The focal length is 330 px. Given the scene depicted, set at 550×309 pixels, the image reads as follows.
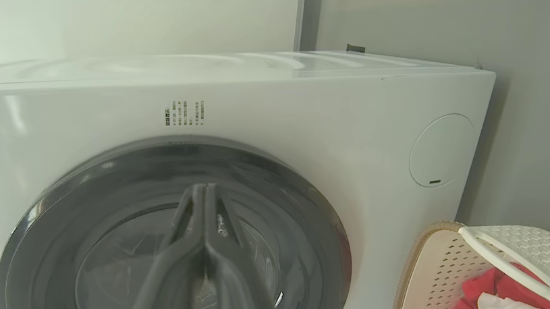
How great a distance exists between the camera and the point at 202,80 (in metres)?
0.387

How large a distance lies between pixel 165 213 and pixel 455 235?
0.375m

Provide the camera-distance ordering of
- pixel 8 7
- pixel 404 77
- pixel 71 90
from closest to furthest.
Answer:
1. pixel 71 90
2. pixel 404 77
3. pixel 8 7

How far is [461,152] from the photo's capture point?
1.707 feet

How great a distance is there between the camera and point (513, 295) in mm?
461

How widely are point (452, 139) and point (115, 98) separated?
45.0 cm

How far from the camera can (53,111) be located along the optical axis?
342 mm

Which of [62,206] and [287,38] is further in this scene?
[287,38]

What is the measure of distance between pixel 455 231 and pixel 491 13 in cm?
33.1

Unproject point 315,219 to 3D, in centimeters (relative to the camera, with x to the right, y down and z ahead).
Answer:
(5.2, 8.5, 44.5)

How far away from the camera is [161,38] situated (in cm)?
89.7

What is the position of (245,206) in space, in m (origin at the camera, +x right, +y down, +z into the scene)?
(-0.038, 0.066, 0.428)

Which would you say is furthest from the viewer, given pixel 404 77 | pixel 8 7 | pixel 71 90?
pixel 8 7

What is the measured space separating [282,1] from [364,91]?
24.71 inches

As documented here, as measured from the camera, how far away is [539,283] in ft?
1.013

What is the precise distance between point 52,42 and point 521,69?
3.201 ft

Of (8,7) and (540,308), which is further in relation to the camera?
(8,7)

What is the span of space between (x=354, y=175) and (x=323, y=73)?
0.143 meters

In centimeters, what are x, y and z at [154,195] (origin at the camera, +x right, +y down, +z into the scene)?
(-14.8, 4.9, 39.0)

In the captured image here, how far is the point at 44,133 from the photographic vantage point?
1.131 feet

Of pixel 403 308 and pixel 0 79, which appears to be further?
pixel 403 308

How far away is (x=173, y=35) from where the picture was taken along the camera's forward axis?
905mm

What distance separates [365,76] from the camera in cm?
44.3
